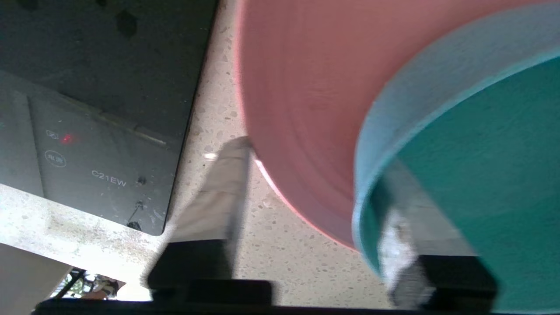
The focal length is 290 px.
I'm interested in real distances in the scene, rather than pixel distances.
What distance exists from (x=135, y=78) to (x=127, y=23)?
0.94 inches

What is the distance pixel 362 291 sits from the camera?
228 millimetres

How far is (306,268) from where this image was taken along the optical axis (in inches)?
8.57

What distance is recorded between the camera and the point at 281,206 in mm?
179

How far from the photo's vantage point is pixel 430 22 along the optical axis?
0.11 m

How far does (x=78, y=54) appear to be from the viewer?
127 mm

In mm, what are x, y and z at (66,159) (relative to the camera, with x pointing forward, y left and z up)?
(166, 126, 1)

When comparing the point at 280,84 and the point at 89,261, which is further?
the point at 89,261

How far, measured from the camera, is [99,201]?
185 millimetres

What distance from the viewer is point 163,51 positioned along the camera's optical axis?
0.401 feet

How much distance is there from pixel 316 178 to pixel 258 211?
5.6 centimetres

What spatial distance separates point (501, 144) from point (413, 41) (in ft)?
0.24

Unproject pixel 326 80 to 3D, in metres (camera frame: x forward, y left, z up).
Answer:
(0.121, -0.019, 0.034)

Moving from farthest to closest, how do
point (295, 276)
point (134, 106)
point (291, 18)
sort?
point (295, 276) > point (134, 106) > point (291, 18)

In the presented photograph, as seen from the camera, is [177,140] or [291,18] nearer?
[291,18]

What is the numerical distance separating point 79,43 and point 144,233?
13.9cm

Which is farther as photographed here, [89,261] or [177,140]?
[89,261]

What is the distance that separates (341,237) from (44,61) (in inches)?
6.61

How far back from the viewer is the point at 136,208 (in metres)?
0.19

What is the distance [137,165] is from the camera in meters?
0.16

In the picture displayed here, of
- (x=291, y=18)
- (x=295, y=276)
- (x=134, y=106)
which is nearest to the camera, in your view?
(x=291, y=18)

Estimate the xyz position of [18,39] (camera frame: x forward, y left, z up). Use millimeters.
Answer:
(125, 116, 53)

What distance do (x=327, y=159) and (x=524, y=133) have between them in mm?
92
